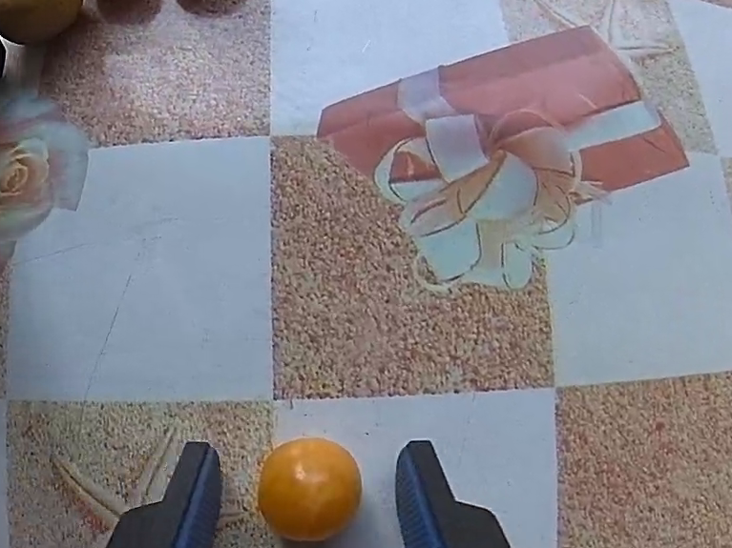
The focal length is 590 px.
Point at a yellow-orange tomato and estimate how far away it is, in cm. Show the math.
Pixel: (311, 481)
Endpoints: (258, 489), (361, 489)
Size in pixels = 361 - 258 = 103 px
Actual size: about 2.1 cm
Depth = focal length * actual size / size in pixels = 590 * 2.1 / 103 = 12.0 cm
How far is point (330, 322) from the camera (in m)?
0.132
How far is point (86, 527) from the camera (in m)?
0.124
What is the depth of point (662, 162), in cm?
13.8
